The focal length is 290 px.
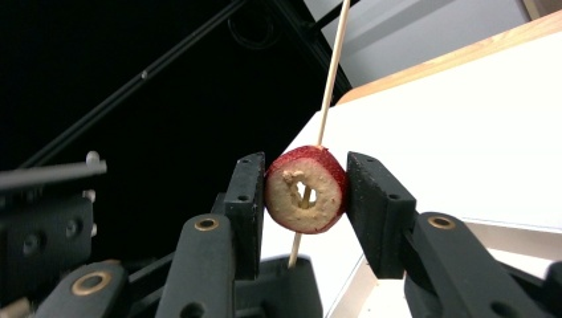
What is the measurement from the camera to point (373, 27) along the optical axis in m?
1.502

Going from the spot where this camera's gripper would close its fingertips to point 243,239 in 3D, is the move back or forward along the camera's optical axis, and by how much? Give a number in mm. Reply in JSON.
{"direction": "back", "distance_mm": 40}

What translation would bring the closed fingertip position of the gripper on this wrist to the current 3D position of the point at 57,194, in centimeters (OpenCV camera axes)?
(-10.6, 0.9, 1.2)

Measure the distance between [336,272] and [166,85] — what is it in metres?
1.137

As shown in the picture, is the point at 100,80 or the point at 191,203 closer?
the point at 100,80

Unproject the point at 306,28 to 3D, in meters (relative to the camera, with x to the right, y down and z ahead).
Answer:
(0.128, -0.630, 1.391)

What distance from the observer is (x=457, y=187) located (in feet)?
0.721

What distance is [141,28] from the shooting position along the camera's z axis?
1136mm

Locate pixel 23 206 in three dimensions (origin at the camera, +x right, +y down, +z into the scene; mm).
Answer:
(-99, 18, 110)

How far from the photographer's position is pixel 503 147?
0.716 feet

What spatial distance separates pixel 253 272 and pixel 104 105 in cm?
117.1

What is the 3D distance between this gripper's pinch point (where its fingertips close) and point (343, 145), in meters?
0.313

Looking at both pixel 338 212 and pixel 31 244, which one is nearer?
pixel 338 212

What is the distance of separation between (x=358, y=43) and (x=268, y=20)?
532mm

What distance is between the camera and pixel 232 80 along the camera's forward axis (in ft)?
4.392

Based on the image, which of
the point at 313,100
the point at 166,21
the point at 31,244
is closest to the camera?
the point at 31,244

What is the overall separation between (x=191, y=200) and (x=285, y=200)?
3.952 feet

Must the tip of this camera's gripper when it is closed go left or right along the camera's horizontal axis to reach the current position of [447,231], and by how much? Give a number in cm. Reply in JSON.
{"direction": "right", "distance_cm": 2.9}

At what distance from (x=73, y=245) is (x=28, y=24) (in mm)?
1227

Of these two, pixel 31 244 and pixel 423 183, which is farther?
pixel 423 183

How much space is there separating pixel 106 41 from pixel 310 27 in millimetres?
874

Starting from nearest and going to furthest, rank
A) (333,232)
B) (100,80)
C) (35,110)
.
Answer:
(333,232) < (35,110) < (100,80)

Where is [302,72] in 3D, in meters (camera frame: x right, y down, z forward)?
(0.119, -0.458, 1.526)

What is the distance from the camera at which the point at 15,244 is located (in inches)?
4.00

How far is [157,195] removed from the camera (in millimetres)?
1151

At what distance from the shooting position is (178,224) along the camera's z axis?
1.178 m

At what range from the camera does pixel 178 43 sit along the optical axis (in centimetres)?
121.0
